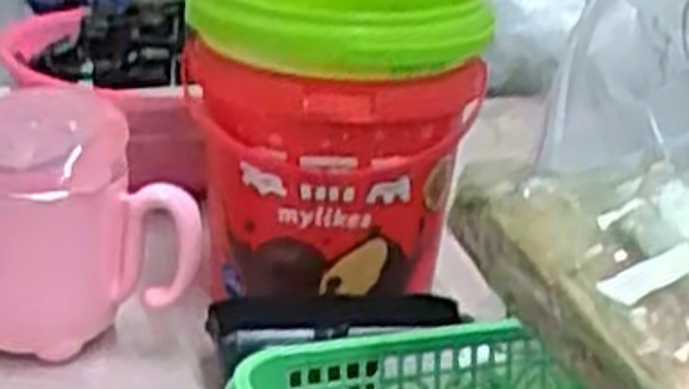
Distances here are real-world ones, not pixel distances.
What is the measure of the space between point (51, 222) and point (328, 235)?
11.7cm

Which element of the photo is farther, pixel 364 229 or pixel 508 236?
pixel 364 229

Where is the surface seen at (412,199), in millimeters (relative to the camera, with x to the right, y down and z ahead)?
(30, 2, 554)

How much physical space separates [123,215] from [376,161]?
10.8 centimetres

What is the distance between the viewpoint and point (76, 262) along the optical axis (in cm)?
52.2

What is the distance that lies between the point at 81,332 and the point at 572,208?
0.880 feet

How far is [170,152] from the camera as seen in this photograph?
2.167ft

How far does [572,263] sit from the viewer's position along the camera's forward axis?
329mm

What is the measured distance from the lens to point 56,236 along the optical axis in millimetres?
515

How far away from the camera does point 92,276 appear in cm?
52.9

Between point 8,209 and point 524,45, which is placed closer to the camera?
point 8,209

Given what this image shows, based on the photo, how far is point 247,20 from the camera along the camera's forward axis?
52.1 centimetres

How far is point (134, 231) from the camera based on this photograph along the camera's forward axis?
0.527 m

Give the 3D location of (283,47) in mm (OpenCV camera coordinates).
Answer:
(-25, -59, 512)

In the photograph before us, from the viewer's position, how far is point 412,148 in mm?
534

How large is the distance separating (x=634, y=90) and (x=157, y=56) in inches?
10.32

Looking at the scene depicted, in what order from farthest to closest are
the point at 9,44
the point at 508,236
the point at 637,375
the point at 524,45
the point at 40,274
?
the point at 524,45
the point at 9,44
the point at 40,274
the point at 508,236
the point at 637,375

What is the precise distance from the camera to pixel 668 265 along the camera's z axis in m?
0.309

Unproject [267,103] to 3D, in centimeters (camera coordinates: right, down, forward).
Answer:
(-3.2, -3.8, 52.4)

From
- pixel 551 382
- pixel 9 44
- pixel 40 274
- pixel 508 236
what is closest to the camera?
pixel 508 236

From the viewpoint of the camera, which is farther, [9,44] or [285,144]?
[9,44]

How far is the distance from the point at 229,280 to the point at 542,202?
0.244 meters

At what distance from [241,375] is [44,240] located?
0.136 m
